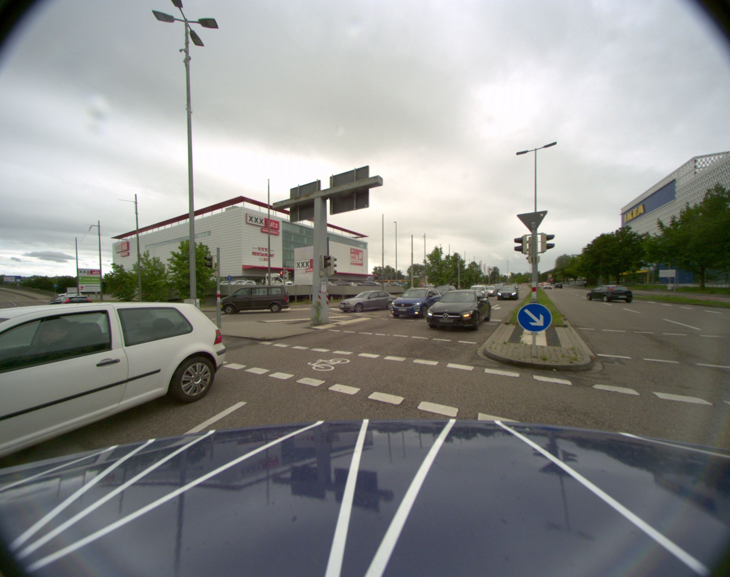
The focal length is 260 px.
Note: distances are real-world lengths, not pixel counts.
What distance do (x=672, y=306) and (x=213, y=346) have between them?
2831cm

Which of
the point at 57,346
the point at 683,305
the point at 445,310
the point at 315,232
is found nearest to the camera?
the point at 57,346

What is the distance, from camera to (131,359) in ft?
9.66

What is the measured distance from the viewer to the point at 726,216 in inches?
1256

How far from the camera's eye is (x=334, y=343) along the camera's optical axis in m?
8.32

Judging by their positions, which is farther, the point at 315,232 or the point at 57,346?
the point at 315,232

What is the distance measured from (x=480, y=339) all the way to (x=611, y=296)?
69.1 ft

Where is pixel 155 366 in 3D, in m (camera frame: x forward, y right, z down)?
(3.16, -2.60, 0.92)

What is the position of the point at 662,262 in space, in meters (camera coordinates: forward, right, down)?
(47.49, 54.88, -5.38)

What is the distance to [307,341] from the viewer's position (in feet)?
28.4

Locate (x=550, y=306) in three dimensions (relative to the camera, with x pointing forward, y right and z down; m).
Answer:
(16.47, 11.84, 0.98)

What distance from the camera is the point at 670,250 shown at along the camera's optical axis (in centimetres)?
4410

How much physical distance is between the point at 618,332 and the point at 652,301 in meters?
21.7

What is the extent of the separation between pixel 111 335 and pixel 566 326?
1242 centimetres

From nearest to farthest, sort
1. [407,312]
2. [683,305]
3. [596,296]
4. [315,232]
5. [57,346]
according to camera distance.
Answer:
[57,346]
[315,232]
[407,312]
[683,305]
[596,296]

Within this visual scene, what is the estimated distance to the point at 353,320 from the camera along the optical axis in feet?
43.9

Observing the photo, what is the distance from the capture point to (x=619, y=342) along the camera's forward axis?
24.4 ft

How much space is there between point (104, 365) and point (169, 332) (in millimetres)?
834

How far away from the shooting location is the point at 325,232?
11552 millimetres

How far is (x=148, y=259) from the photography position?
38299 millimetres

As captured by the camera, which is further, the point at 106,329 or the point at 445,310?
the point at 445,310

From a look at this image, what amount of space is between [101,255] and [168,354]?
47.3 meters

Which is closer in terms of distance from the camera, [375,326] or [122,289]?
[375,326]
